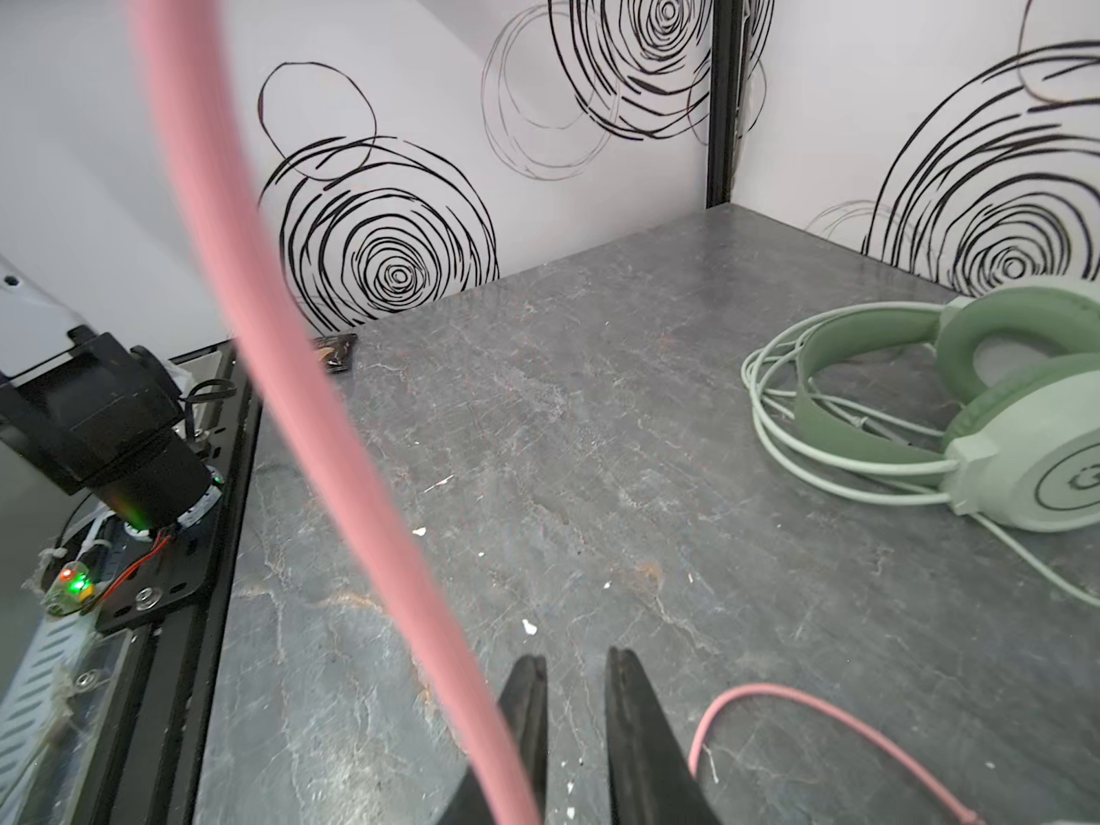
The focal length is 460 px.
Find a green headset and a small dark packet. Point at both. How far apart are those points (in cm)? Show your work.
Green headset: pixel (1072, 434), depth ≈ 23.0 cm
Small dark packet: pixel (334, 348), depth ≈ 54.4 cm
Offset across the image ≈ 53.6 cm
Depth offset = 54.4 - 23.0 = 31.4 cm
Distance = sqrt(offset across the image^2 + depth offset^2) = sqrt(53.6^2 + 31.4^2) = 62.1 cm
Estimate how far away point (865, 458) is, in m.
0.286
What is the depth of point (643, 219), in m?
0.778
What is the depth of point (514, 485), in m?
0.370
